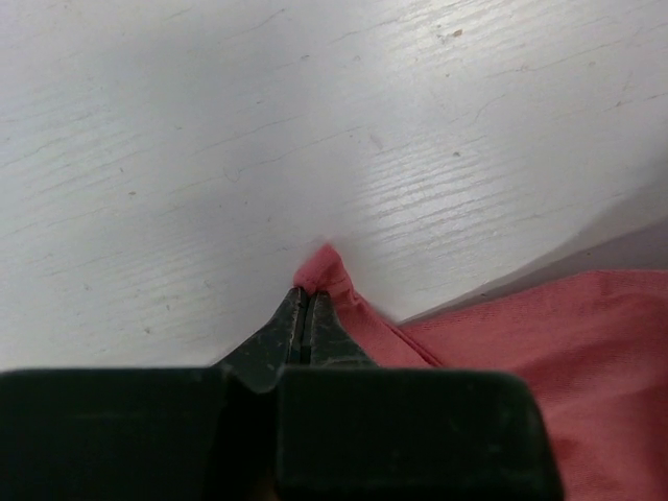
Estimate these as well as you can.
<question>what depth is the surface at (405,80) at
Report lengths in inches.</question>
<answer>About 4.7 in</answer>
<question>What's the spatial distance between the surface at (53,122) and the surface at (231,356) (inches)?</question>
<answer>About 3.8 in</answer>
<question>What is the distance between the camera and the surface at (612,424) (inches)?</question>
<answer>About 6.3 in</answer>
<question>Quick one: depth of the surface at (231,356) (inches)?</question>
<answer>About 3.5 in</answer>
